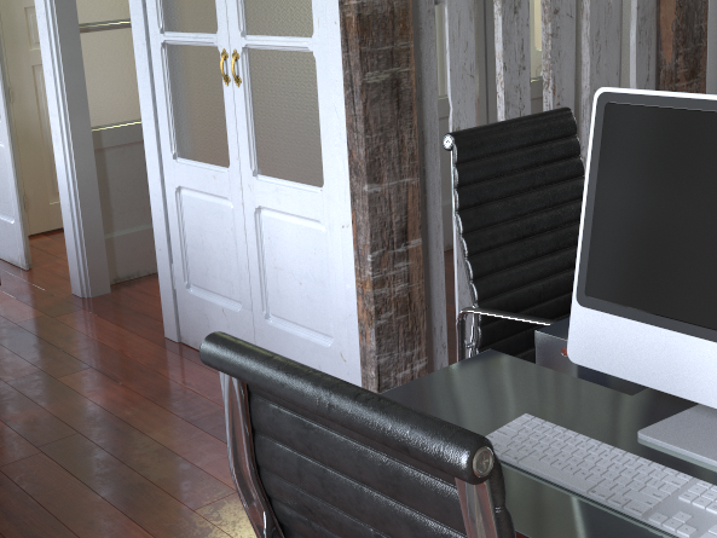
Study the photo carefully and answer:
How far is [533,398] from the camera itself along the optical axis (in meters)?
1.71

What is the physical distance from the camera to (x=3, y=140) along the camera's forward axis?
5.04 m

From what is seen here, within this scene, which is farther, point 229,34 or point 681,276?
point 229,34

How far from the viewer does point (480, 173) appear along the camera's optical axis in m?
2.41

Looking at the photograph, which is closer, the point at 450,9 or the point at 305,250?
the point at 450,9

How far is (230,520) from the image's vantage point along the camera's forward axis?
2.84 metres

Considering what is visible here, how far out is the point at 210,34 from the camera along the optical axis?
3491 millimetres

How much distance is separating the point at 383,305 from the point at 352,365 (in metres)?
0.60

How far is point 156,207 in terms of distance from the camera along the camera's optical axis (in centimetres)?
399

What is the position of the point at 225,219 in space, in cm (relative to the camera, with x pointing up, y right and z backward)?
(17, -46, -368)

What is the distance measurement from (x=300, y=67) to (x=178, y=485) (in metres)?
1.26

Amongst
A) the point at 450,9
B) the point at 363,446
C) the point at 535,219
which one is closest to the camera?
the point at 363,446

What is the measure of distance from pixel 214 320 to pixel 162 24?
1.07m

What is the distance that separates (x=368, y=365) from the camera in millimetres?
2770

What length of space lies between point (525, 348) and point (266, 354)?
1.43 m

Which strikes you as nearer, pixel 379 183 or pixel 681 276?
pixel 681 276

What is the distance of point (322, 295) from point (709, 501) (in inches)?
81.7

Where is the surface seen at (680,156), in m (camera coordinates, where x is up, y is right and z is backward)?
(0.16, 0.44, -1.48)

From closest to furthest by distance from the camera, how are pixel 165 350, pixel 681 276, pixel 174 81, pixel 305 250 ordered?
pixel 681 276, pixel 305 250, pixel 174 81, pixel 165 350

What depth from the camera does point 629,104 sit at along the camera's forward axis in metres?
1.54

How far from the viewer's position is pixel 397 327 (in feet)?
9.07

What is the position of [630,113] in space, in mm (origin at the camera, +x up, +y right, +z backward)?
(224, 389, -1540)

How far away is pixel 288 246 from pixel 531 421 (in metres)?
1.92
